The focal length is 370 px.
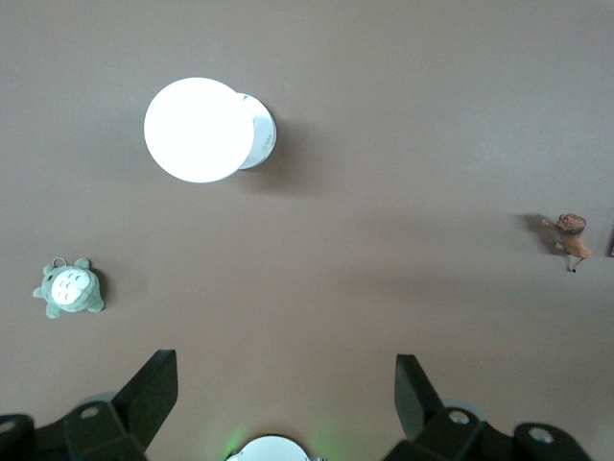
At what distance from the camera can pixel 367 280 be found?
0.662 metres

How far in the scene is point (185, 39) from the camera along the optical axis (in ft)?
1.943

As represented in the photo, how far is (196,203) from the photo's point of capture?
64.2cm

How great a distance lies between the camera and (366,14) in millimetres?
582

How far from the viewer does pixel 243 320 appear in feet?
2.230

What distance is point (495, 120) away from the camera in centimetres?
60.9

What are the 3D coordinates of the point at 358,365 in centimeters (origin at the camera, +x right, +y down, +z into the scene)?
(9.0, 24.4, 69.2)

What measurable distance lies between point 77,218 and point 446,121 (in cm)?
65.6

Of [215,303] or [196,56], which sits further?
[215,303]

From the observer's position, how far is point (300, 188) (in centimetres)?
63.5

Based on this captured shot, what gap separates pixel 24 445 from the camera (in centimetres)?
9.6

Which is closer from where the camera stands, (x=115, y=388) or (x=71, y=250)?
(x=71, y=250)

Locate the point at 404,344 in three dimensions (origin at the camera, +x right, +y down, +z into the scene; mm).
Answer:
(174, 202, 682)

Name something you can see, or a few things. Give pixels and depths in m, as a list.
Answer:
- lion [569, 236]: 0.590 m

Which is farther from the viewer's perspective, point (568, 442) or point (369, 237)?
point (369, 237)

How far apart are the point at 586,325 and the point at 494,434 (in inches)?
28.76

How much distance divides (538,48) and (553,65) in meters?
0.037

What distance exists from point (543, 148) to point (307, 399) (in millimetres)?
611
